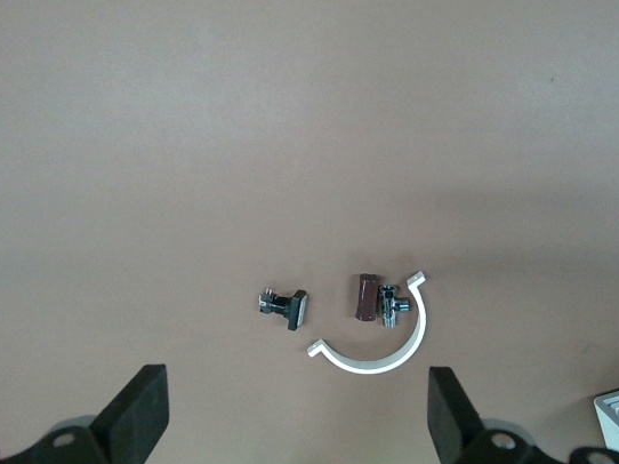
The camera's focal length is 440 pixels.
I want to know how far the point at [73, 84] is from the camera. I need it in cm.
It's about 59.8cm away.
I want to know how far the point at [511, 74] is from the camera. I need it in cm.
It's about 55.6cm away.
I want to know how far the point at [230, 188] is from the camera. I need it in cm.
It's about 61.3cm away.
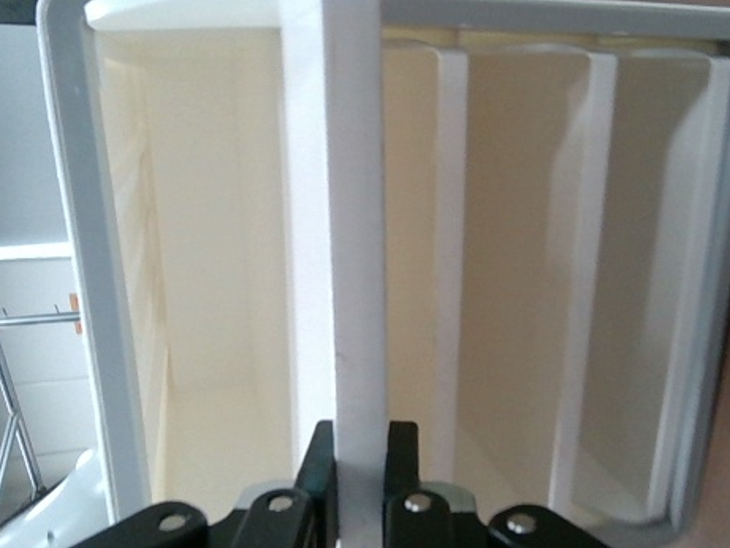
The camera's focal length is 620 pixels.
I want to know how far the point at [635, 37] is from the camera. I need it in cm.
It's about 24.1cm away.
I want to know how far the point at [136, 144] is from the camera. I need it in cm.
It's about 25.6cm away.
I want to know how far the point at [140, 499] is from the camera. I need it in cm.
It's about 24.0cm away.
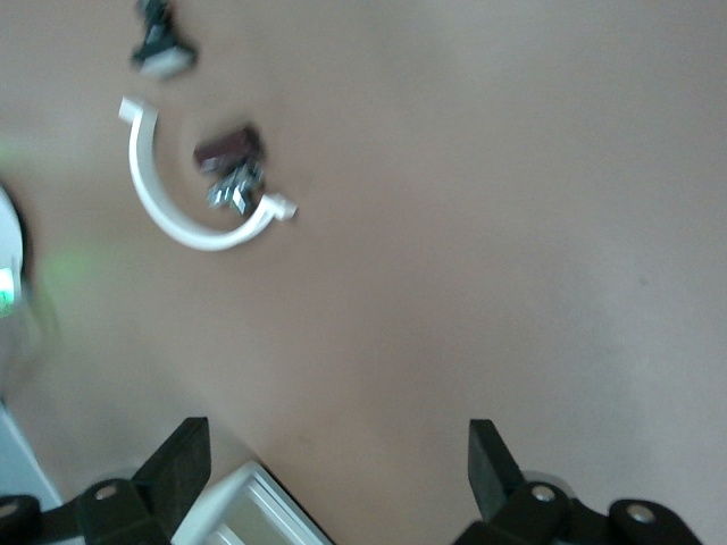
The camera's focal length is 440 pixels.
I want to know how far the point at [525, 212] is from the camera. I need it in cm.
It's about 35.8cm away.
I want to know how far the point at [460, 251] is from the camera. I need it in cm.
It's about 38.5cm away.
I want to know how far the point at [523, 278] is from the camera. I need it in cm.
It's about 37.6cm away.
